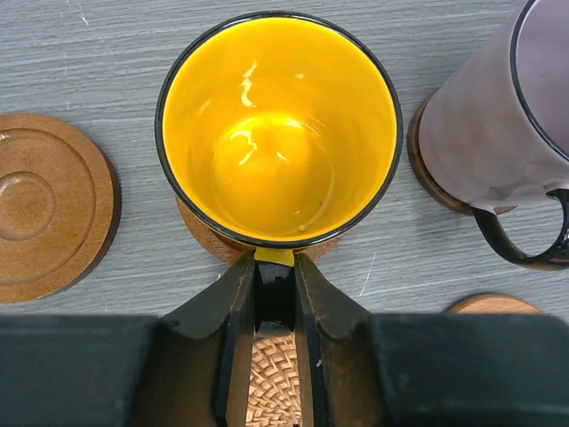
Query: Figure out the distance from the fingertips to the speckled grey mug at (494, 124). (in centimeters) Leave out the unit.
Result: 10.8
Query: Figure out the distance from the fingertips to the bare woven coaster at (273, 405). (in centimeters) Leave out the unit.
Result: 9.8
